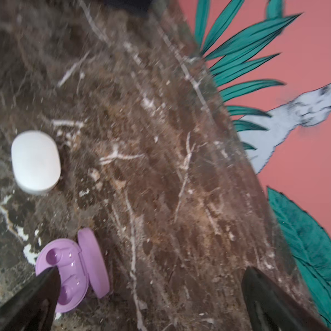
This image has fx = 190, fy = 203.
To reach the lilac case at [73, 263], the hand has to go left.
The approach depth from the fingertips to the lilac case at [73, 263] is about 0.063 m.
